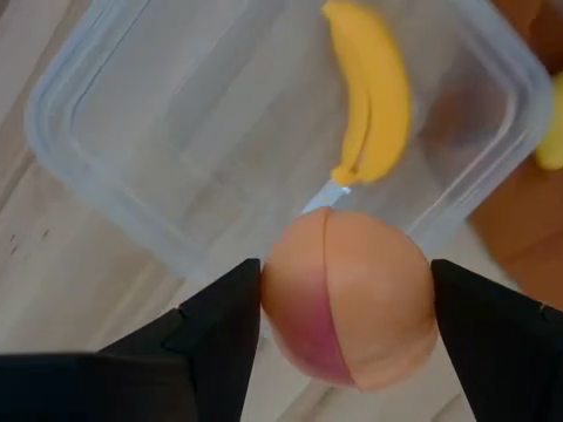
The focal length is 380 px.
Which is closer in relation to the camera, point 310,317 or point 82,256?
point 310,317

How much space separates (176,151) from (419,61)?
148 mm

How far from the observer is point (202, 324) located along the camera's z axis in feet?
0.23

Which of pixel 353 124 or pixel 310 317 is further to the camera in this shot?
pixel 353 124

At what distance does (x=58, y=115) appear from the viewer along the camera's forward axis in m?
0.22

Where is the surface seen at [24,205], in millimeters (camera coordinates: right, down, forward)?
(-152, -3, 238)

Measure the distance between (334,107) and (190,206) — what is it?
0.10 meters

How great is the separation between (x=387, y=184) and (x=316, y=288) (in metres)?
0.15

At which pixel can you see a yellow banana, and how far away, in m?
(372, 104), 0.187 m

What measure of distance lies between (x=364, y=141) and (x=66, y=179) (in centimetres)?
17.4

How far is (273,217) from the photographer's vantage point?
234mm

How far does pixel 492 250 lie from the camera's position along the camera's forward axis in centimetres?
23.1

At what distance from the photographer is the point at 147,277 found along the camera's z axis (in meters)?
0.25

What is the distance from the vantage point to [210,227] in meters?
0.24

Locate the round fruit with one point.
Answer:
[348, 298]

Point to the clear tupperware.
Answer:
(136, 140)

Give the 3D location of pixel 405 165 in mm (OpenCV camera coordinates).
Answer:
(75, -27, 224)

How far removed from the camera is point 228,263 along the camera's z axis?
0.24 meters

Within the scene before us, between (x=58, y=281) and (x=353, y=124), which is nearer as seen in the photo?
(x=353, y=124)

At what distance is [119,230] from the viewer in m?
0.24
